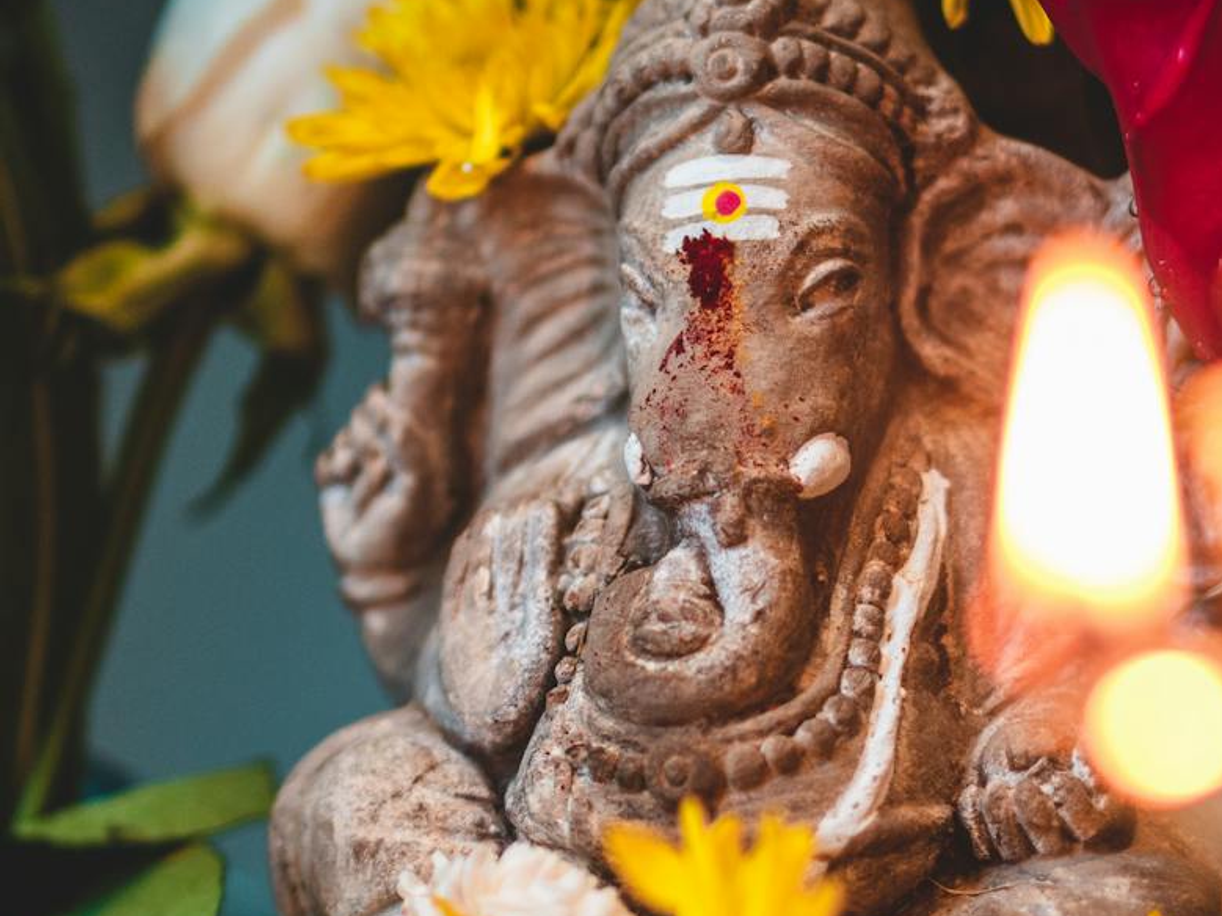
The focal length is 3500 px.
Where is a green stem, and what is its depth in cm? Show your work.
Location: (120, 538)
Opposite edges: (33, 816), (201, 294)
Size in pixels = sqrt((201 - 33)^2 + (816 - 294)^2) = 548 px
True size: about 9.2 cm
Depth = focal length * true size / size in pixels = 3500 * 9.2 / 548 = 58.8 cm
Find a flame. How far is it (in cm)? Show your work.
Location: (1089, 444)
Opposite edges: (1078, 237), (1098, 625)
Size in pixels = sqrt((1098 - 1078)^2 + (625 - 237)^2) = 389 px
True size: about 4.3 cm
Depth = focal length * true size / size in pixels = 3500 * 4.3 / 389 = 38.7 cm
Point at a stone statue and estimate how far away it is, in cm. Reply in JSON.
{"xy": [722, 483], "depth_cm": 44.5}
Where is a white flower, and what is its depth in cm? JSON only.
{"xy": [284, 22], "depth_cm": 54.8}
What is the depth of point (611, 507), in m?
0.46
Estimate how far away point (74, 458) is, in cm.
58.9
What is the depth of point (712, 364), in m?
0.45
